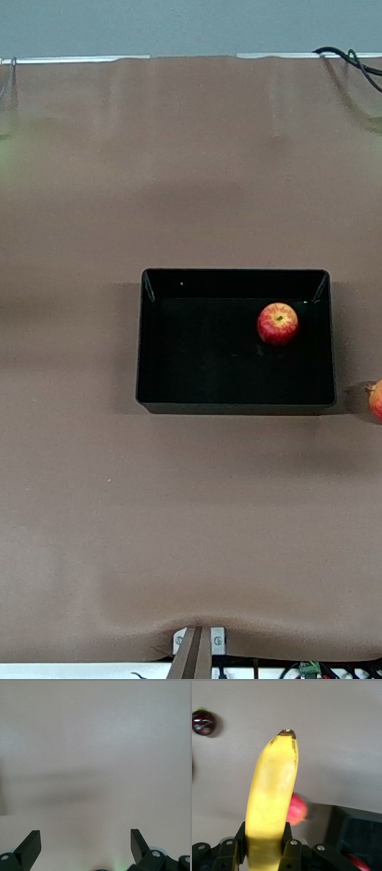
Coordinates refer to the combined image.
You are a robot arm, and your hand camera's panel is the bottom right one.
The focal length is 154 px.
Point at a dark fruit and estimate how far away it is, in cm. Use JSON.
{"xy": [203, 721], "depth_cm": 35.2}
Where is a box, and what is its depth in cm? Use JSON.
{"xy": [369, 831], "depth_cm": 42.7}
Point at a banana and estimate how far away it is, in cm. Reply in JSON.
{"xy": [274, 795], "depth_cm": 11.5}
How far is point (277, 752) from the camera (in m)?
0.11
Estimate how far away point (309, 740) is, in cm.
39.8
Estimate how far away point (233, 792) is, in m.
0.42
